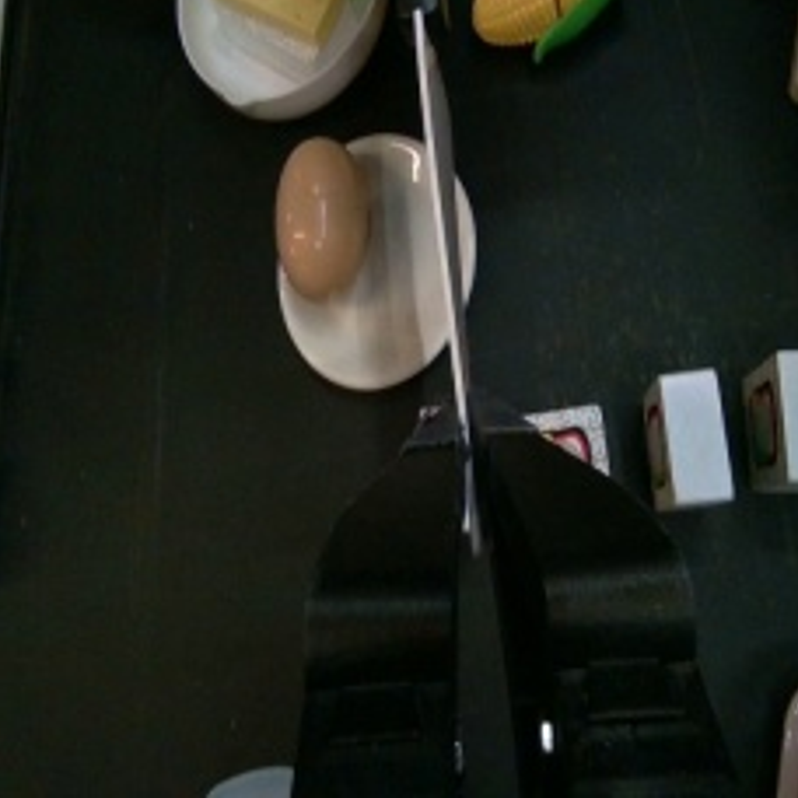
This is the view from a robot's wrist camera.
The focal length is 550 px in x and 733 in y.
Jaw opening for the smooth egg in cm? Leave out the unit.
4.5

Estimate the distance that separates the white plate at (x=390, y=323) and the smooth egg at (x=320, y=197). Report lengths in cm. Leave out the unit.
5.9

